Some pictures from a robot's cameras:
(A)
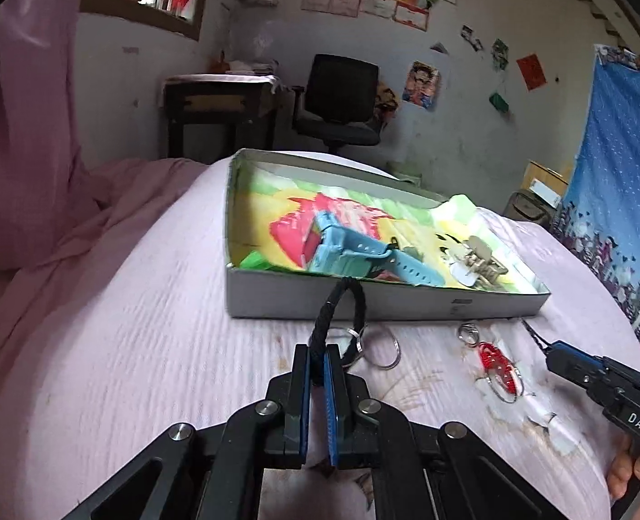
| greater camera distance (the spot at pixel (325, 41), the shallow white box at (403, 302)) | The spot at pixel (325, 41) |
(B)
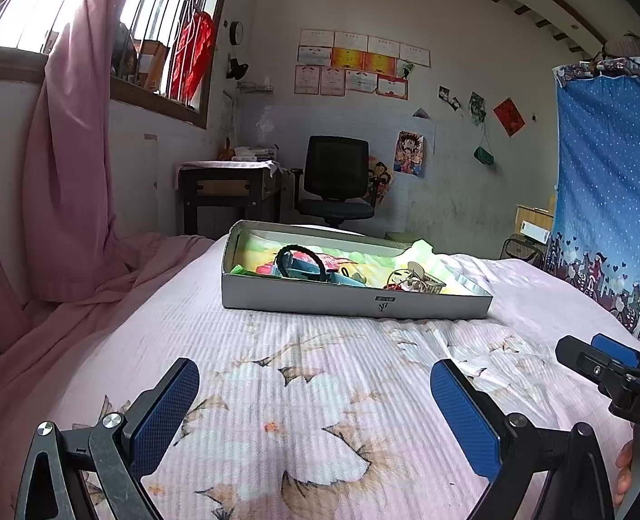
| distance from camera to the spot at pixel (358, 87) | 79 inches |
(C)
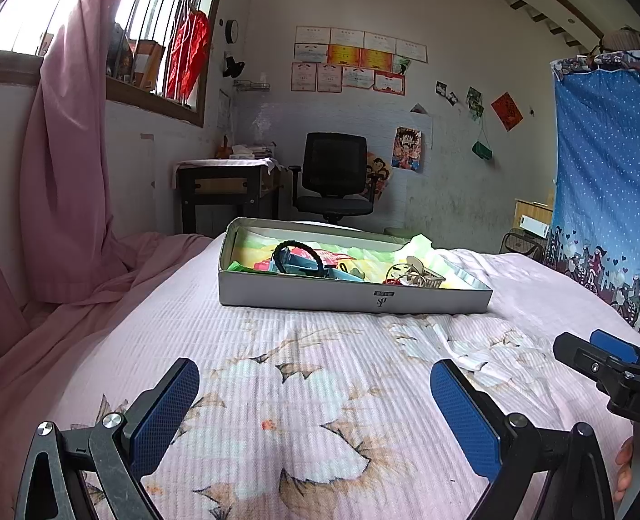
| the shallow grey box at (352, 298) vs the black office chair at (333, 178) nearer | The shallow grey box |
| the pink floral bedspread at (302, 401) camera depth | 6 inches |
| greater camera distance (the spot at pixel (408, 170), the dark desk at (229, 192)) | The spot at pixel (408, 170) |
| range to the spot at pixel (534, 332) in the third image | 12 inches |
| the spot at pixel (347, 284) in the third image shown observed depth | 11 inches |
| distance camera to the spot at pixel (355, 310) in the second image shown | 11 inches |
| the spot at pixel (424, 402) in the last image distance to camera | 6 inches |
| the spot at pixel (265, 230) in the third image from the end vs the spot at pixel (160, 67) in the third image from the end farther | The spot at pixel (160, 67) in the third image from the end |
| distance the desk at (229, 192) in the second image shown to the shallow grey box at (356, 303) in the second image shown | 39 inches |
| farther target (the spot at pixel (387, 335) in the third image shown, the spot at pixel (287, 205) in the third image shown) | The spot at pixel (287, 205) in the third image shown |
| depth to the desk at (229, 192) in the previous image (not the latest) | 44 inches |
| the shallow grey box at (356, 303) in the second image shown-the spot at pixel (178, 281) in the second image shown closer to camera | The shallow grey box at (356, 303) in the second image shown |
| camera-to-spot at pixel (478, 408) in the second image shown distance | 3 inches |
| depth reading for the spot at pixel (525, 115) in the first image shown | 72 inches |
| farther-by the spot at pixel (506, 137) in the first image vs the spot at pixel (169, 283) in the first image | 71 inches |
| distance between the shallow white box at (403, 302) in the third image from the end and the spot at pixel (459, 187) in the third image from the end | 100 inches |
